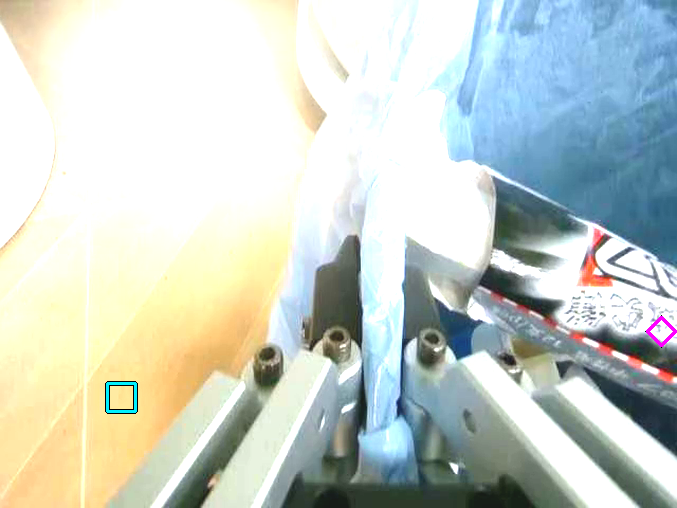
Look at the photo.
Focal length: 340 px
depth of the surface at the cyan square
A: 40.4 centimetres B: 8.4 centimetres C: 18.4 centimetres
A
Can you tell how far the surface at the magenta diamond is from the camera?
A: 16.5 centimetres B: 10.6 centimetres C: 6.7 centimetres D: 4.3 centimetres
B
